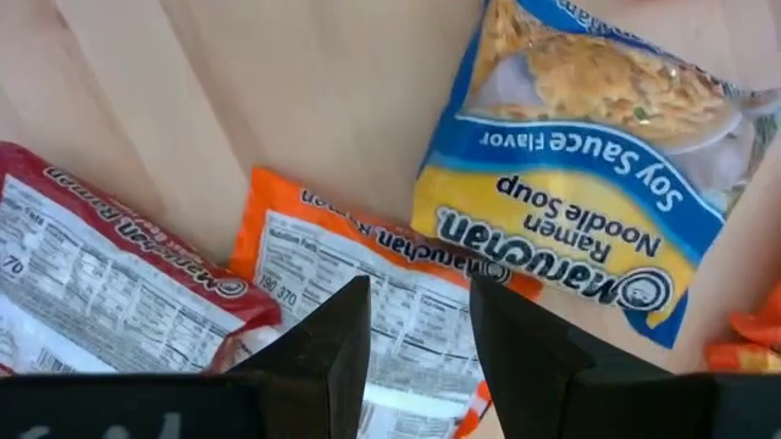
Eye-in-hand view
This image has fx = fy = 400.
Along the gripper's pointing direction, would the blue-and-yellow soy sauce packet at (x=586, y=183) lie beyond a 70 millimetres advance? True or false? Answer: False.
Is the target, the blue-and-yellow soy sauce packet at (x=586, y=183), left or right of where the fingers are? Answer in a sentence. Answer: Relative to my fingers, the blue-and-yellow soy sauce packet at (x=586, y=183) is on my right.
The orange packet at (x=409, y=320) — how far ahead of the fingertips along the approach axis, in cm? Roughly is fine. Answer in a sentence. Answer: Measured along the approach axis, the fingertips are short of the orange packet at (x=409, y=320) by 5 centimetres.
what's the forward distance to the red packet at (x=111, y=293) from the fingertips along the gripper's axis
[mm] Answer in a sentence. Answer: Only counting the approach direction, the red packet at (x=111, y=293) is forward of the fingertip plane by 58 millimetres.
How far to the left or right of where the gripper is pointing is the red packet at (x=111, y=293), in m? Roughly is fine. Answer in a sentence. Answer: To line the gripper up with the red packet at (x=111, y=293), it needs to move 0.13 metres left.
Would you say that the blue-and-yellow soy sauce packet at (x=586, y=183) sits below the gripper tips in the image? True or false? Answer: False.
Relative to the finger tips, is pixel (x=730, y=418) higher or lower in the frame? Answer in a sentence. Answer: In the frame, pixel (x=730, y=418) appears lower than the finger tips.
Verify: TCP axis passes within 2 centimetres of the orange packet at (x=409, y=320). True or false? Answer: False.
